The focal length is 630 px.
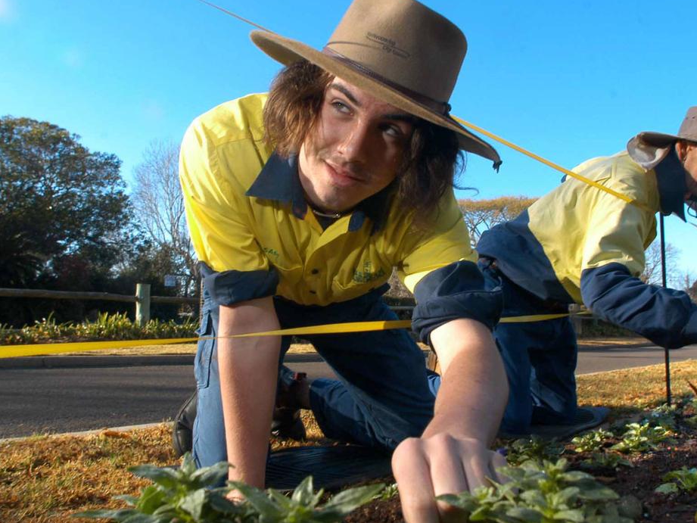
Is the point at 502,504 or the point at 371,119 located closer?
the point at 502,504

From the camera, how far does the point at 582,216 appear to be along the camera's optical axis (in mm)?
3326

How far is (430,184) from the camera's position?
215cm

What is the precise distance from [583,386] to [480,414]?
4565 millimetres

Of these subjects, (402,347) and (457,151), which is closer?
(457,151)

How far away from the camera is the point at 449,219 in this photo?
7.45 ft

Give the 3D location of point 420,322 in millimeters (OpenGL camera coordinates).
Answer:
(213, -181, -1872)

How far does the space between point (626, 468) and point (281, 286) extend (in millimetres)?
1397

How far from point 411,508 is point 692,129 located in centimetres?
298

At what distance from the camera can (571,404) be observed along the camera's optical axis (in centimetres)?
379

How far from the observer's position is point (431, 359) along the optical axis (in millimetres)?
4197

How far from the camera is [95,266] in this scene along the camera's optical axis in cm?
2495

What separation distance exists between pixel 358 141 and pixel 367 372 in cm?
134

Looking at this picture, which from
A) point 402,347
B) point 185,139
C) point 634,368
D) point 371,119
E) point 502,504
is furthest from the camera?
point 634,368

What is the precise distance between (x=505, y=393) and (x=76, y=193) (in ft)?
88.4

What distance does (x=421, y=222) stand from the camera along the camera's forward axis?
2.22m

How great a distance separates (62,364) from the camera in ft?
27.4

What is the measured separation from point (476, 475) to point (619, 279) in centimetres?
196

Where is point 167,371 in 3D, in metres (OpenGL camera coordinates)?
(-2.24, -1.36, -7.85)

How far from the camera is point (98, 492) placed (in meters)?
2.14

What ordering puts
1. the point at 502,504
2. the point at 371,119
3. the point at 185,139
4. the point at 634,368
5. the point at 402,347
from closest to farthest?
the point at 502,504, the point at 371,119, the point at 185,139, the point at 402,347, the point at 634,368

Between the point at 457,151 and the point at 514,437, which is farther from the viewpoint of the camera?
the point at 514,437

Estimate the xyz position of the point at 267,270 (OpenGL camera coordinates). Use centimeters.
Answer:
(-26, -3, -205)
